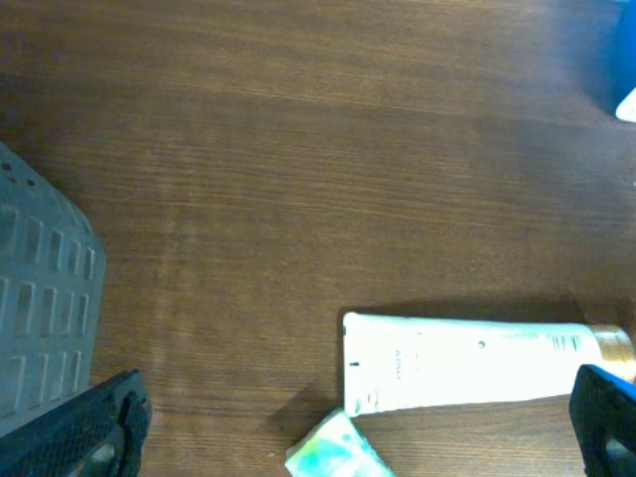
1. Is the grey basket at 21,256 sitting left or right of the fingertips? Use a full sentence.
To reach the grey basket at 21,256, the hand has to go left.
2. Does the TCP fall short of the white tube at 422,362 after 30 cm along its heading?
Nope.
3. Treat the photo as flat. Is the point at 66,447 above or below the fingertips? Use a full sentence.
The point at 66,447 appears below the fingertips in the photo.
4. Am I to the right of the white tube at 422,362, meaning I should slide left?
Nope.
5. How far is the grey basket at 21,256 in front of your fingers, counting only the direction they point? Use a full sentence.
The gripper's remaining advance to be level with the grey basket at 21,256 is 11.7 cm.
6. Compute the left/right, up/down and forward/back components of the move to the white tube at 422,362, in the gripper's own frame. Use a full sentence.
The fingertips will meet the white tube at 422,362 after a gripper-frame move of 4.3 cm right, 15.1 cm down and 17.7 cm forward.
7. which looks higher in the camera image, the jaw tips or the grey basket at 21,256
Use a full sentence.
In the camera image, the grey basket at 21,256 appears higher than the jaw tips.
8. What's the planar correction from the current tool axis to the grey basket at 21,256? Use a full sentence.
The sideways and vertical offset from the gripper's axis to the grey basket at 21,256 is 17.2 cm left and 3.0 cm down.
